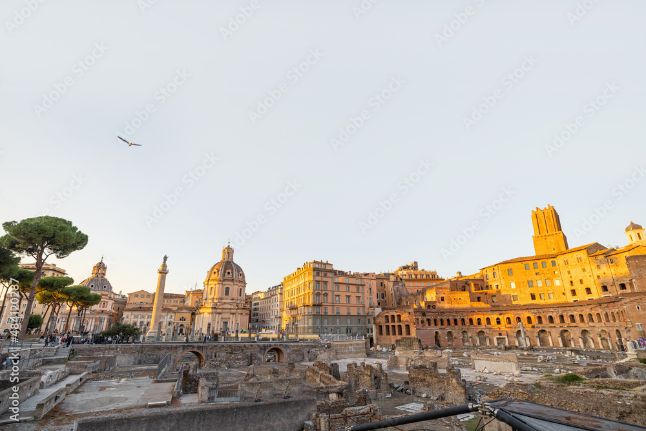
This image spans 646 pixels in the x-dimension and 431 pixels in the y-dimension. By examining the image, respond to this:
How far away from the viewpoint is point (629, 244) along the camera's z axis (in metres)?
61.5

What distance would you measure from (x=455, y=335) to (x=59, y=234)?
60.5 meters

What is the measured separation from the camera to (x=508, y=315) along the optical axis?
57.8 m

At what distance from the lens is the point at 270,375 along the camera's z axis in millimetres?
24250

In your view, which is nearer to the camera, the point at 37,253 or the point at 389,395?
the point at 389,395

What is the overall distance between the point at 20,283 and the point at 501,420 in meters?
51.7

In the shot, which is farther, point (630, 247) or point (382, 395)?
point (630, 247)

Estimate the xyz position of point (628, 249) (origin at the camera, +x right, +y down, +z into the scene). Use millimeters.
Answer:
(50900, 5590, 52844)

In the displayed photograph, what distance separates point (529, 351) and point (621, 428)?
5330 centimetres

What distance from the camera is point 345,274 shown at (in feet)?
221

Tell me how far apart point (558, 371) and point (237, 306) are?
200 feet

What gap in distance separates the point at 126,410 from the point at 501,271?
7079 cm

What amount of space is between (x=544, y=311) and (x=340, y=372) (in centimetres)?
4355

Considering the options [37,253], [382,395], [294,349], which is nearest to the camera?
[382,395]

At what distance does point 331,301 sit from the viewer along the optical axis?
6347 cm

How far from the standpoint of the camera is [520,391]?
49.6ft

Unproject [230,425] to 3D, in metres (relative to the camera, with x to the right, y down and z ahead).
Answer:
(-2.95, 6.73, 10.17)

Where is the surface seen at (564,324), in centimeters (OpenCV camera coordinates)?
(4006, 1812, 5272)

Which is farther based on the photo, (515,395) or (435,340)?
(435,340)

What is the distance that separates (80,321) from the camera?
69.2 metres

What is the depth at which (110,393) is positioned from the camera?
55.6ft

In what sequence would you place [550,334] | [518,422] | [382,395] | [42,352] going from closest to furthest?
[518,422] → [382,395] → [42,352] → [550,334]

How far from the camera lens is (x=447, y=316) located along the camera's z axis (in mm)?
59188
